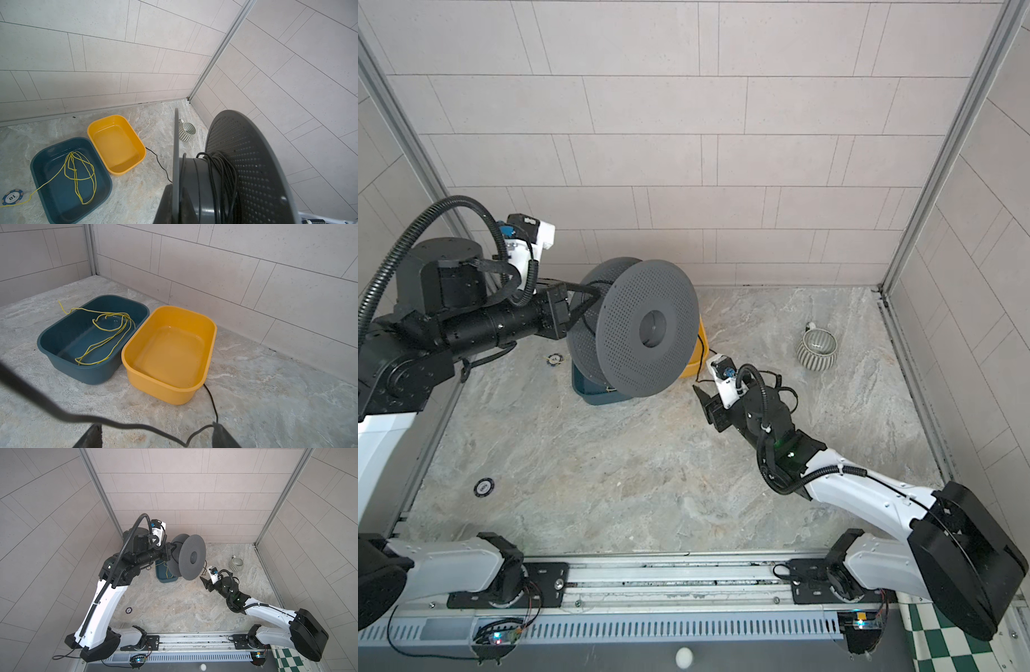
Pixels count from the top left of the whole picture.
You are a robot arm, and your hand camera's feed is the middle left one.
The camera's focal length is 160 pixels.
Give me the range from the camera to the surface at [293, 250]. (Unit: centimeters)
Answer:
41.9 cm
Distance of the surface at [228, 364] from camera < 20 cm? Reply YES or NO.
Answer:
NO
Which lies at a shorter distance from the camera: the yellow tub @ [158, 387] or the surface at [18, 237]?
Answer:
The yellow tub @ [158, 387]
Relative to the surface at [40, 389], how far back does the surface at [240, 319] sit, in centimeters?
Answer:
26.2 cm
